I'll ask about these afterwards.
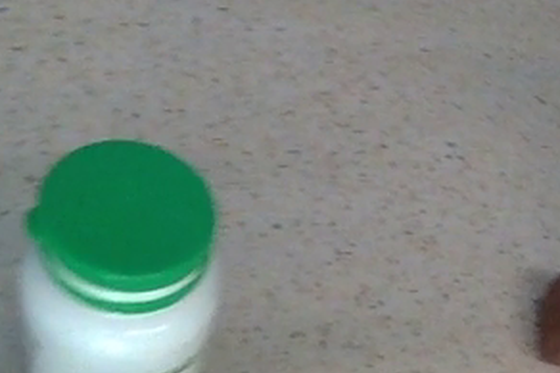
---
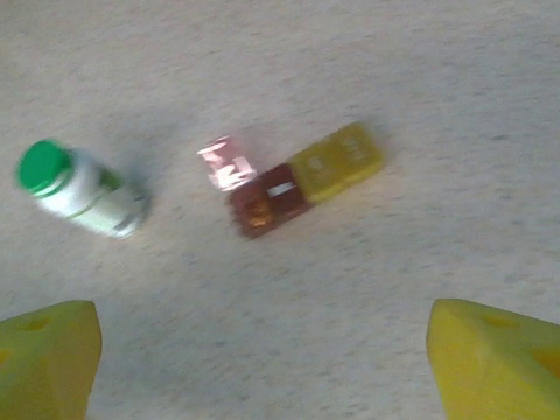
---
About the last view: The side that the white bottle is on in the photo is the left.
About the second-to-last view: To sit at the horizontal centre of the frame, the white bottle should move right.
